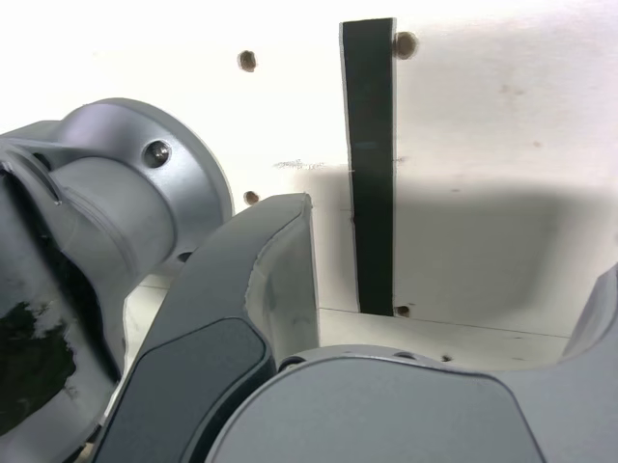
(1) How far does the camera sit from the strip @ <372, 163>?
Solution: The depth is 168 millimetres.
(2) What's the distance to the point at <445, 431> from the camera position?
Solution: Maybe 50 millimetres.
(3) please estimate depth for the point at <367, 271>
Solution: I'd say 202 millimetres.
